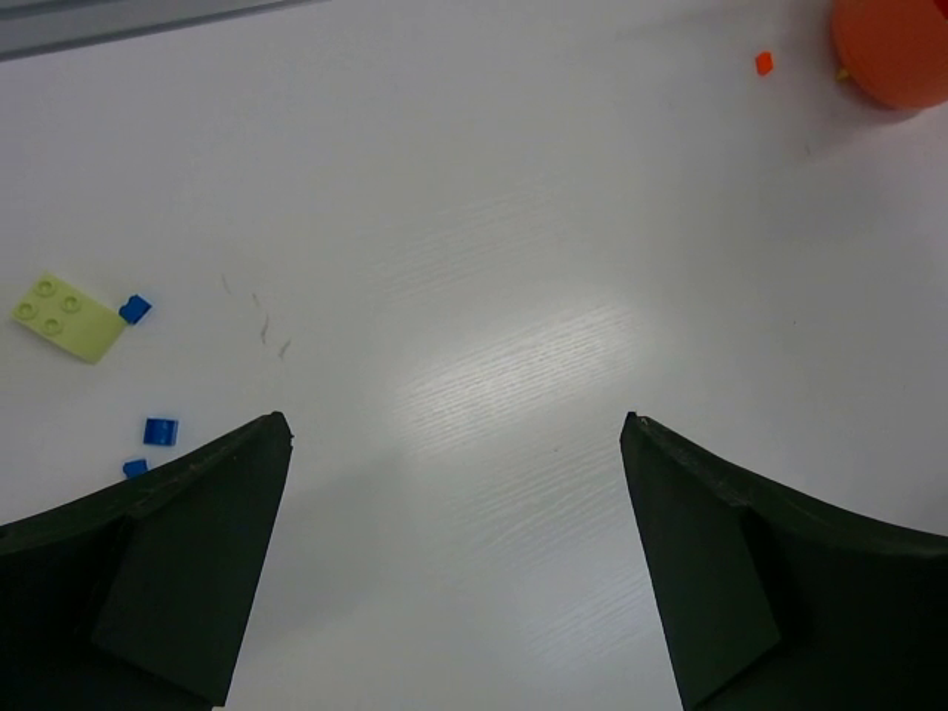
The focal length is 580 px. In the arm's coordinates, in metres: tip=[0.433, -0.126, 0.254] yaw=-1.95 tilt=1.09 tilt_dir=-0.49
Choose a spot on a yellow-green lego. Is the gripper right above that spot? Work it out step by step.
Yellow-green lego: at (54, 310)
Spot straight below the gripper: (387, 459)
Offset right in the picture ≈ -0.196 m
Offset up in the picture ≈ 0.083 m
Picture right, in the arm's axes = (cos(yaw), sin(yaw)) = (cos(-1.95), sin(-1.95)) = (-0.370, -0.929)
Picture up, in the arm's axes = (-sin(yaw), cos(yaw)) = (0.929, -0.370)
Move = offset right × picture right + offset up × picture up = -0.196 × (-0.370, -0.929) + 0.083 × (0.929, -0.370) = (0.150, 0.151) m
New position = tip + move = (0.433, -0.126) + (0.150, 0.151) = (0.583, 0.025) m
Distance to move = √(0.150² + 0.151²) = 0.213 m
Lined up (within 0.02 m)? 0.213 ≥ 0.02, so no
